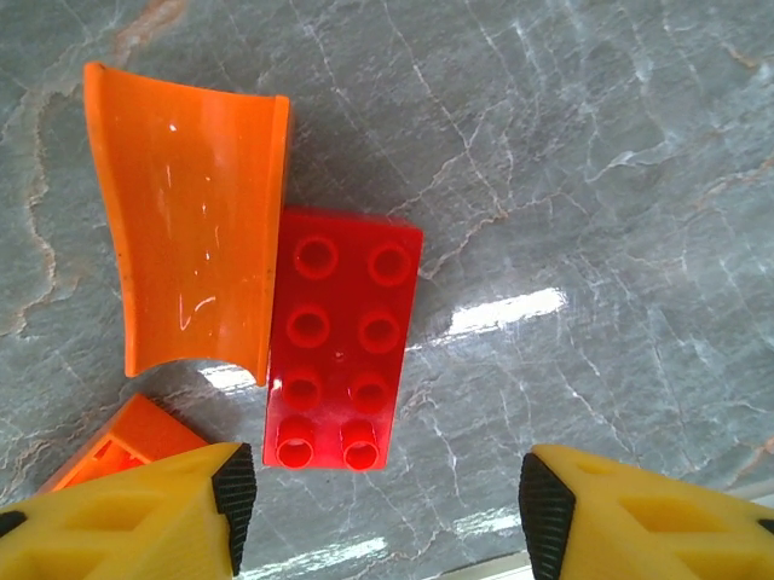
Moving the small orange lego at pixel (121, 441) the greatest distance sideways to touch a side border, which border, left or right, would it touch?
=> right
From the camera's view, if the gripper moved a little rightward, would the space between it and the small orange lego at pixel (121, 441) get smaller or larger?
=> larger
